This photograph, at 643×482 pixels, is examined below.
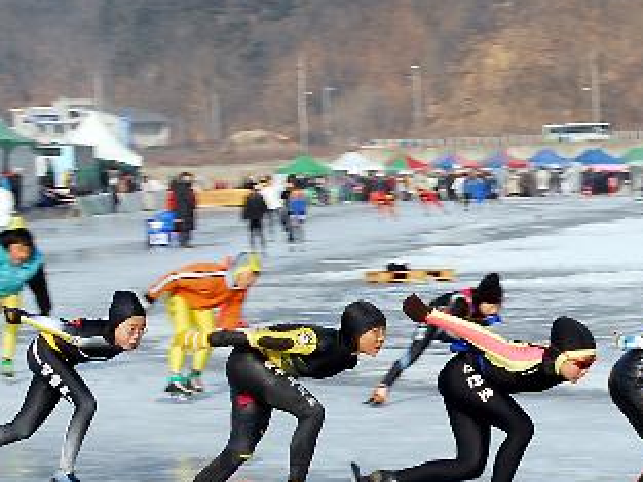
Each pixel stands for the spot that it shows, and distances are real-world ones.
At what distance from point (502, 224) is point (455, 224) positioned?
148 centimetres

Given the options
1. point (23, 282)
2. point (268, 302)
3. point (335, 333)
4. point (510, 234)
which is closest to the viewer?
point (335, 333)

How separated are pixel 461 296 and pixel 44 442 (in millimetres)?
5237

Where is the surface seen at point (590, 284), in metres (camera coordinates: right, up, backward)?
(3.73, -0.59, -32.92)

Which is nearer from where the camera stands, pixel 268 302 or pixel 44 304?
pixel 44 304

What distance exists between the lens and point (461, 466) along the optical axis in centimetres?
1191

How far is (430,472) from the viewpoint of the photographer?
1207cm

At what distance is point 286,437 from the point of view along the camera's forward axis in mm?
17007

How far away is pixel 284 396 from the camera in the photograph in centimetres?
1181

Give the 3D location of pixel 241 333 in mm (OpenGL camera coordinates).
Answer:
(-398, -460, -11884)

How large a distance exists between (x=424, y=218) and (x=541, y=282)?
1448 inches

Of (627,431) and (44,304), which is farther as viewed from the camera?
(44,304)

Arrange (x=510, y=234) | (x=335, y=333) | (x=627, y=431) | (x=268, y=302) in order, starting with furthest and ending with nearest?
(x=510, y=234) > (x=268, y=302) > (x=627, y=431) > (x=335, y=333)

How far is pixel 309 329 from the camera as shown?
11.8m

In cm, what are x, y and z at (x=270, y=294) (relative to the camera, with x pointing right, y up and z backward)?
(-71, -74, -3294)

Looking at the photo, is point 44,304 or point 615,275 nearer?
point 44,304

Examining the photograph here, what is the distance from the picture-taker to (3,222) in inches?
1058

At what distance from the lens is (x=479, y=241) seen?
163ft

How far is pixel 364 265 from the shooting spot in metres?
40.4

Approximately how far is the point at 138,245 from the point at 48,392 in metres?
38.3

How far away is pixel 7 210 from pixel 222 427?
10593 mm

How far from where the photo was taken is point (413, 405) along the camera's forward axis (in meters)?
18.6

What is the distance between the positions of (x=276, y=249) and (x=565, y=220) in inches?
696
